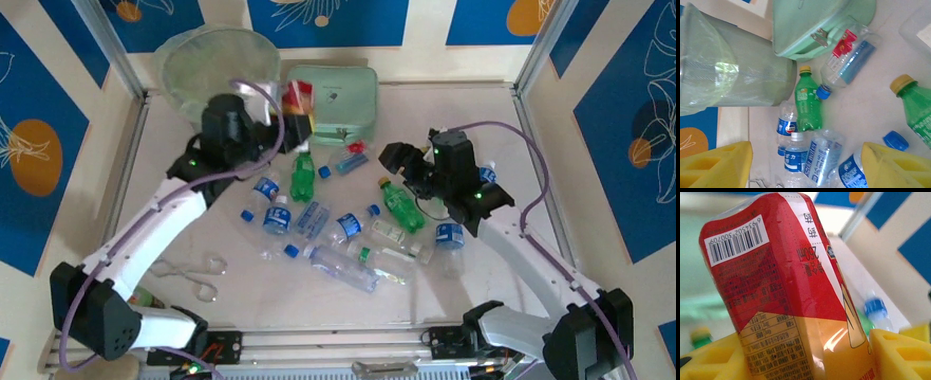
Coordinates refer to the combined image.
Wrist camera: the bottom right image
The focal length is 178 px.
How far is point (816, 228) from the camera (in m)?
0.073
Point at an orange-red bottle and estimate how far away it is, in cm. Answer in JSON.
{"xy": [775, 290], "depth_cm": 6.4}
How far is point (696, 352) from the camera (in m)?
0.067
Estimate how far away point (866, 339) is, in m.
0.074
